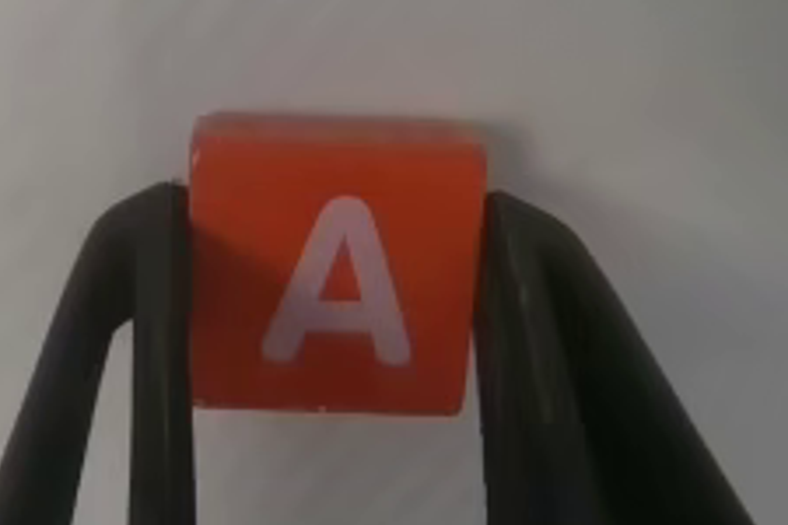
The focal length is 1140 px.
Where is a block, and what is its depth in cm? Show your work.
Location: (330, 197)
Edges: (329, 412), (339, 121)
Size in pixels = √((339 - 329)² + (412 - 121)²) = 291 px
Physical size ≈ 3.1 cm
Distance = focal length × physical size / size in pixels = 1140 × 3.1 / 291 = 12.1 cm
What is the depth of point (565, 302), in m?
0.11
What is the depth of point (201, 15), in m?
0.12
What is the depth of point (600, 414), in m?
0.10
